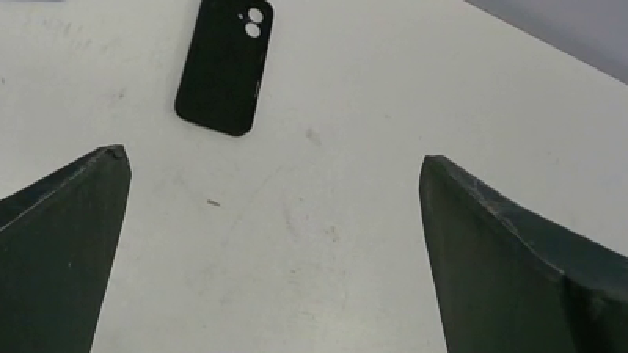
gripper lateral delta to the black phone located at (223, 71) ... left 6 centimeters
the black phone located at (223, 71) forward separation from fingertips along the approach axis ... 31 centimeters
